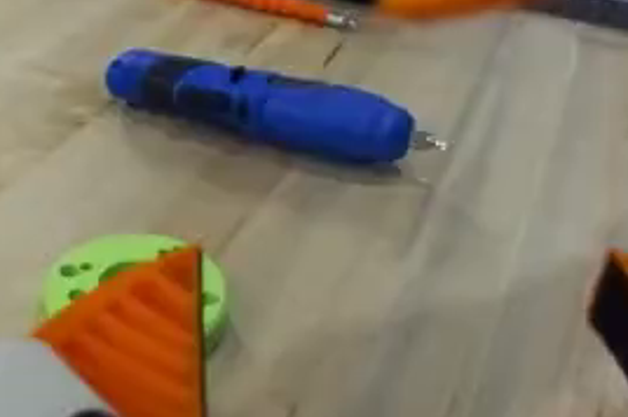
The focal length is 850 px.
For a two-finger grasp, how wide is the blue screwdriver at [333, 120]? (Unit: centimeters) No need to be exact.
4 centimeters

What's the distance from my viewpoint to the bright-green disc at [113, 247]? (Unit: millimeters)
433 millimeters

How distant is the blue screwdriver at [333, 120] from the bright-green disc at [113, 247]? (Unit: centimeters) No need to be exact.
18 centimeters

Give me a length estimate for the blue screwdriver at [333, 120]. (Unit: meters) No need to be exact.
0.23 meters

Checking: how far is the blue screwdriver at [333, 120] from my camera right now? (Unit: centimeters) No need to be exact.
53 centimeters

